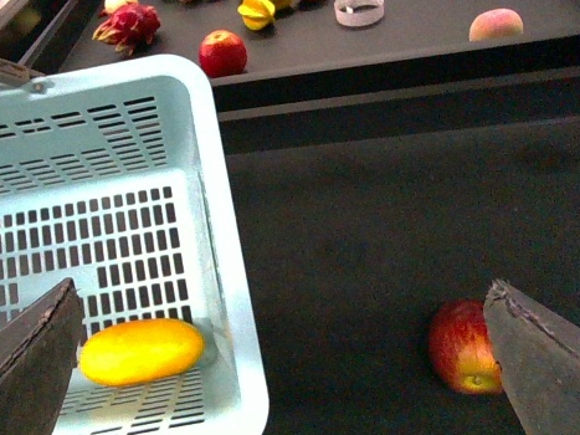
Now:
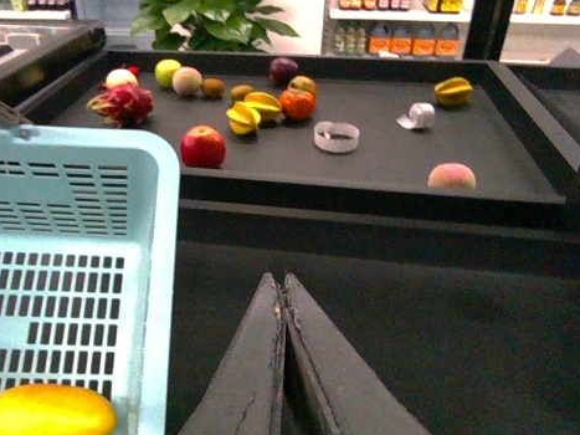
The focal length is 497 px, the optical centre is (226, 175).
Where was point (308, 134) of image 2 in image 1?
[329, 13]
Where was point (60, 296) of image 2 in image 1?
[118, 237]
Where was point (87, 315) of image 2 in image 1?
[149, 249]
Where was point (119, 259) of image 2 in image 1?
[166, 188]
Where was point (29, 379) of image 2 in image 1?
[111, 320]
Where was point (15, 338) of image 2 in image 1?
[87, 285]
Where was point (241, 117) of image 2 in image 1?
[254, 11]
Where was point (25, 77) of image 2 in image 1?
[22, 23]
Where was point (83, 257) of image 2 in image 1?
[130, 195]
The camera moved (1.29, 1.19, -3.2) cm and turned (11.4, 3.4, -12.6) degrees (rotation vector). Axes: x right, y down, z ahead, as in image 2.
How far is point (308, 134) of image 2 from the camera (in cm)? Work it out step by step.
Same point in image 1: (329, 13)
Lens distortion: small
Without the rotation = (329, 13) rotated by (-11.4, -3.4, 12.6) degrees = (316, 139)
Shift in x = 316 - 308 = 8 px, too small to triangulate
Estimated depth ≈ 116.7 cm
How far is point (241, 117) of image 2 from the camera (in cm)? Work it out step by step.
Same point in image 1: (254, 11)
Lens distortion: small
Without the rotation = (254, 11) rotated by (-11.4, -3.4, 12.6) degrees = (247, 121)
Shift in x = 247 - 241 = 6 px, too small to triangulate
Estimated depth ≈ 115.8 cm
